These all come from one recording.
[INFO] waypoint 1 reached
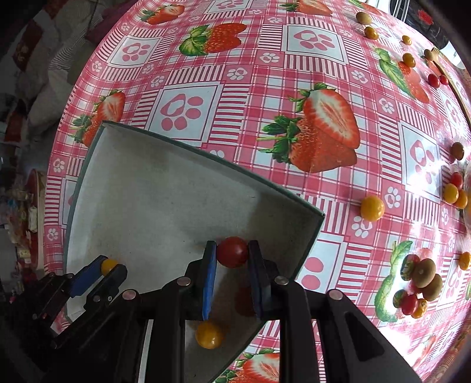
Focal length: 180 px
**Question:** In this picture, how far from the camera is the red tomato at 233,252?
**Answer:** The red tomato at 233,252 sits about 4.5 inches away.

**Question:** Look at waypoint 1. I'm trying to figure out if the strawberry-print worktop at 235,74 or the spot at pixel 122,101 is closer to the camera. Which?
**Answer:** The strawberry-print worktop at 235,74.

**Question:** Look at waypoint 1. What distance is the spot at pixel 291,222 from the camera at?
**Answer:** The depth is 4.9 inches.

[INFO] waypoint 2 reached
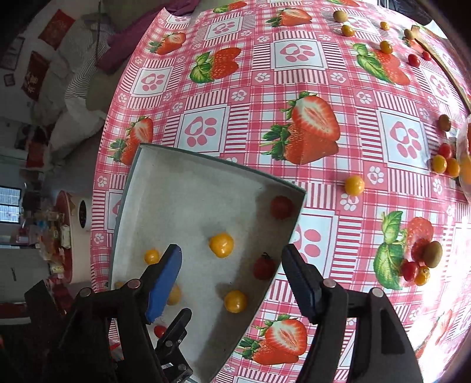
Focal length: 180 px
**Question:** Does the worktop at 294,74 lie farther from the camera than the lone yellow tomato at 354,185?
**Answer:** Yep

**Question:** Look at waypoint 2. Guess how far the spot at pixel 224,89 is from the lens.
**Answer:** Depth: 8.4 inches.

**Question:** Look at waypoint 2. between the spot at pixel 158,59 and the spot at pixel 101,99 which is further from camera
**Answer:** The spot at pixel 101,99 is deeper.

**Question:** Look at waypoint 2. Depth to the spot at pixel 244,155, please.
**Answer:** The camera is 7.6 inches from the spot at pixel 244,155.

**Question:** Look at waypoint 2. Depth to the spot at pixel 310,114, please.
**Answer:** Roughly 6.6 inches.

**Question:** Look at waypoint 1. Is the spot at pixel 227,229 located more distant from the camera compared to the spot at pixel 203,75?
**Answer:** Nope

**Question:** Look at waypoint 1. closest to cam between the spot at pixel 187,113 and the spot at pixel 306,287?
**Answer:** Pretty sure it's the spot at pixel 306,287.

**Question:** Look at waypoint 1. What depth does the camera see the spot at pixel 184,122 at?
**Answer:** Somewhere near 6.1 inches.

